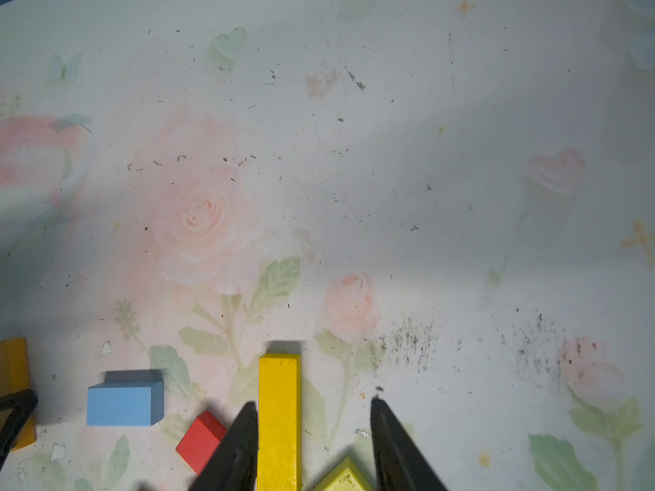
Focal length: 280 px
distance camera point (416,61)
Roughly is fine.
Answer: Close to 0.24 metres.
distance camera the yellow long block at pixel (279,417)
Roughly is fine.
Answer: Close to 0.19 metres.
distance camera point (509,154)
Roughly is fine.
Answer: Close to 0.22 metres.
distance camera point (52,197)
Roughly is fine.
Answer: Close to 0.26 metres.
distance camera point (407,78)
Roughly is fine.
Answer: Close to 0.24 metres.
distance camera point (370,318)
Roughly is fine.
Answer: Close to 0.21 metres.
